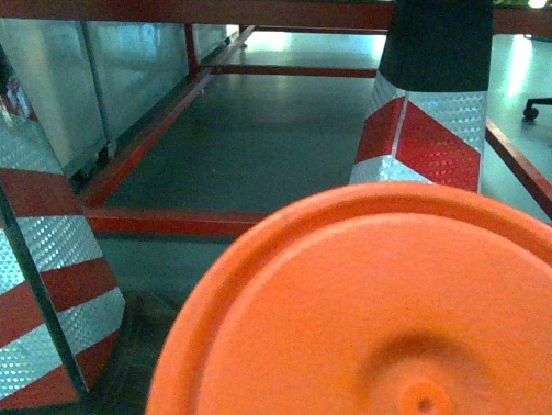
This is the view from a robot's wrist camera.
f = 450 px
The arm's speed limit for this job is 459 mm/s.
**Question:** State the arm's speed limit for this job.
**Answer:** The arm's speed limit is 459 mm/s.

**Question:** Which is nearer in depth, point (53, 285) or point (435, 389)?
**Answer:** point (435, 389)

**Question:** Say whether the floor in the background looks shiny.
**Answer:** Yes, it looks shiny.

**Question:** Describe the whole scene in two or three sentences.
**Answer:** A round orange object with a raised rim fills much of the foreground. Behind it are two tapered shapes with red and silvery-white bands, one on the left and one toward the upper right. In the background, a dark red frame stands on a shiny greenish floor.

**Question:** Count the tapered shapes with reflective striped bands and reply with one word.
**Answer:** Two

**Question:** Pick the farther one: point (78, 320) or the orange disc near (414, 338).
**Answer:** point (78, 320)

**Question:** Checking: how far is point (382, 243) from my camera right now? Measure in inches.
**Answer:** 3.3

